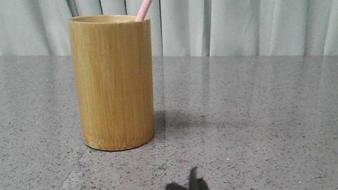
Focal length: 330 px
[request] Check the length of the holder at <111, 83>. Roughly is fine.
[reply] Approx. 15 cm.
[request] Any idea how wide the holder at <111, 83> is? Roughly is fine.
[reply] Approx. 8 cm.
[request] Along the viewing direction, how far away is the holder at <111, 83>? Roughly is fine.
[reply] Approx. 32 cm.
